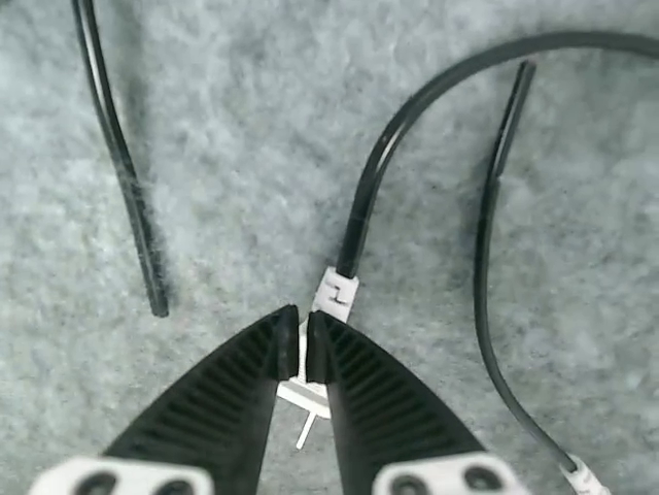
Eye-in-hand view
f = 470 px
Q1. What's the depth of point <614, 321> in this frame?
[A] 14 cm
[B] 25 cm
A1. A

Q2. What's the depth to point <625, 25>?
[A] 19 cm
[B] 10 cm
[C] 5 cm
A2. B

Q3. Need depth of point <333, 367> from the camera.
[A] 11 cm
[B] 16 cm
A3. A

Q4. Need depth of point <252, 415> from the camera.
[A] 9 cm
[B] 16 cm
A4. A

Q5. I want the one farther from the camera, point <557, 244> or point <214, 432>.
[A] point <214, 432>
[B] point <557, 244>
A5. B

